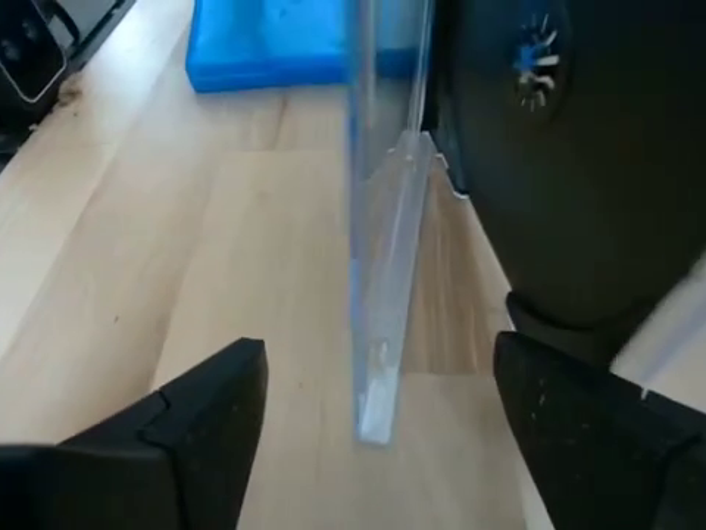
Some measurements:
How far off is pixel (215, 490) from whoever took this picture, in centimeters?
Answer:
7.3 centimeters.
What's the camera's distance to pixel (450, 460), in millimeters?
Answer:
116 millimeters.
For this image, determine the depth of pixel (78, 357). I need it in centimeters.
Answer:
13.5 centimeters.
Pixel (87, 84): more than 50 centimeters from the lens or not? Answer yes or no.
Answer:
No.
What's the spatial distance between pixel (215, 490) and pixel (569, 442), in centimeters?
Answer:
5.8 centimeters.
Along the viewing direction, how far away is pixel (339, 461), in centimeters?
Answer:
11.6 centimeters.
